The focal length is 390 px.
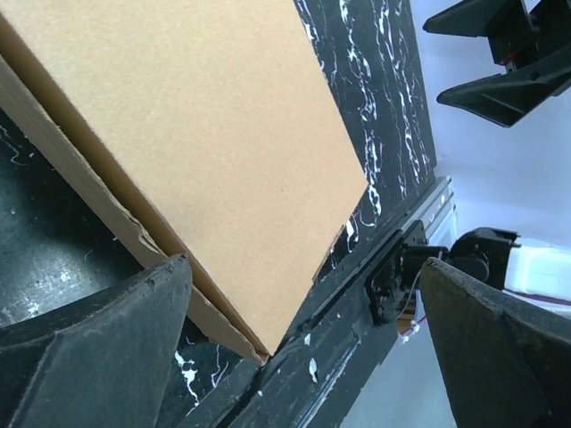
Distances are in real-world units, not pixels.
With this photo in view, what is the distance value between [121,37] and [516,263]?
0.44 meters

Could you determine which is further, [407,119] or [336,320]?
[407,119]

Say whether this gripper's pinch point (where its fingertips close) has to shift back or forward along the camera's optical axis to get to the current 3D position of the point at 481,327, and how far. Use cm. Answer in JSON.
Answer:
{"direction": "back", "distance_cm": 5.6}

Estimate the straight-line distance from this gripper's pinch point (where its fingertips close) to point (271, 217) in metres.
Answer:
0.10

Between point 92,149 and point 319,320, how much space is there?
28.9 centimetres

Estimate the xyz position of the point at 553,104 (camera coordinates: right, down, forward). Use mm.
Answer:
(431, -176, 588)

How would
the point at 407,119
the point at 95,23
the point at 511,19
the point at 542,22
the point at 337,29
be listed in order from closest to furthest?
the point at 95,23 → the point at 542,22 → the point at 511,19 → the point at 337,29 → the point at 407,119

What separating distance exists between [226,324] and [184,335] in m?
0.06

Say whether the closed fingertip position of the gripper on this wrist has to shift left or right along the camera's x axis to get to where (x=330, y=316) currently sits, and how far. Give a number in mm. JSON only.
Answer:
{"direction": "right", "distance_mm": 41}

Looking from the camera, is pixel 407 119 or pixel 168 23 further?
pixel 407 119

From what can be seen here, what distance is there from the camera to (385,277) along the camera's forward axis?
49.2cm

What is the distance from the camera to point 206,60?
20.8 centimetres

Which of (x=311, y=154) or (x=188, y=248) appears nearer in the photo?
(x=188, y=248)

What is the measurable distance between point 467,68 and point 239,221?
0.58m

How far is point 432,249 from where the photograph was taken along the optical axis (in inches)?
19.87

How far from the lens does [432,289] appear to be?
0.13 metres

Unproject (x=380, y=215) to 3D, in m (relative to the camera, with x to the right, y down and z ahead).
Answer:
(0.127, 0.002, 0.507)

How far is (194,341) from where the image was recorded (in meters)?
0.27

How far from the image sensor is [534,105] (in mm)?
334

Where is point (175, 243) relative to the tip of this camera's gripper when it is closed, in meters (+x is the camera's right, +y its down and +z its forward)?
(-0.061, -0.005, 0.042)

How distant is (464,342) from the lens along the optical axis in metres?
0.10

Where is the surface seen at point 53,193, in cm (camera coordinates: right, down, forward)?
(-12.0, -1.1, 20.6)

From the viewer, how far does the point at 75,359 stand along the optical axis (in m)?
0.08

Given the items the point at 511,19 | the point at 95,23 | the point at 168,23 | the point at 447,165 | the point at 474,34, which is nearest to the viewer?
the point at 95,23

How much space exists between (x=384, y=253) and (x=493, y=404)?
17.01 inches

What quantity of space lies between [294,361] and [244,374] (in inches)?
2.57

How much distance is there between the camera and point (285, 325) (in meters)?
0.25
